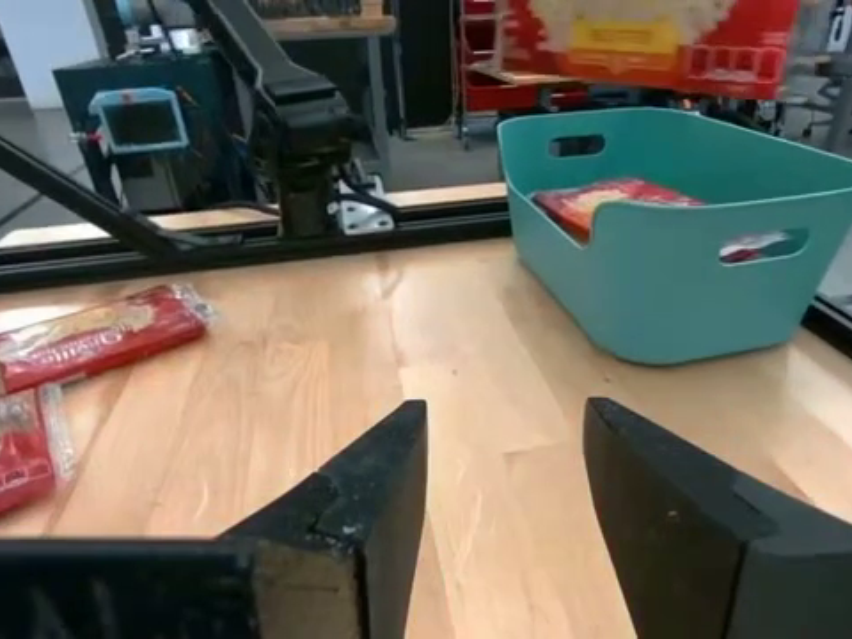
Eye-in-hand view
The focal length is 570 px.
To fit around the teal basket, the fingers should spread 242 millimeters.
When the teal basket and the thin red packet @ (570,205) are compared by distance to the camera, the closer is the teal basket.
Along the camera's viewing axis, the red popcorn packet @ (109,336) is 424 millimeters out.
